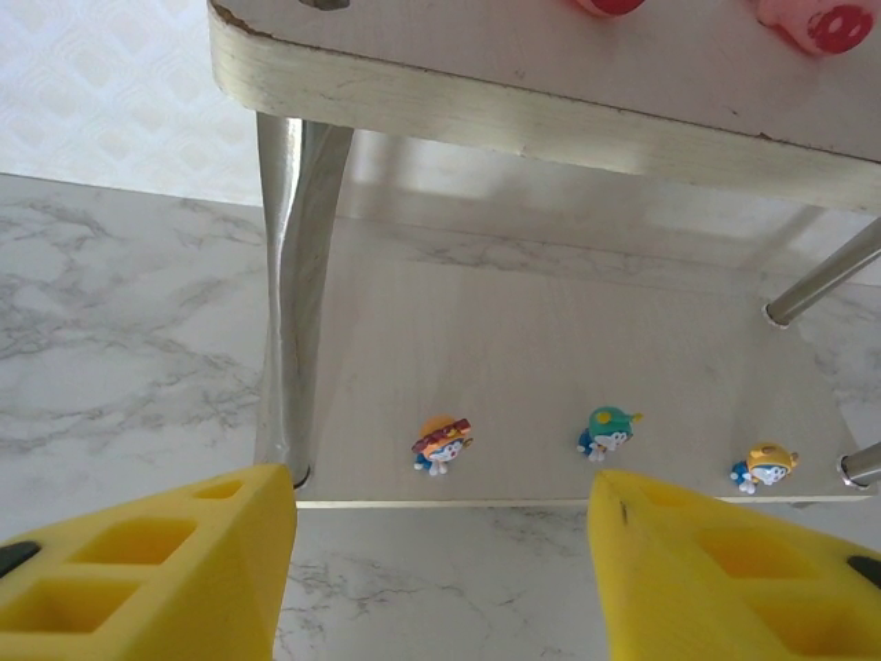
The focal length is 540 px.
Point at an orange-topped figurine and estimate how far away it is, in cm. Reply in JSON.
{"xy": [445, 439], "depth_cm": 32.5}
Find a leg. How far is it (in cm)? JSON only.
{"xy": [304, 154], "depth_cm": 12.4}
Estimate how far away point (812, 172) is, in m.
0.129
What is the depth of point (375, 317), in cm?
41.1
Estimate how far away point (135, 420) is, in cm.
38.6
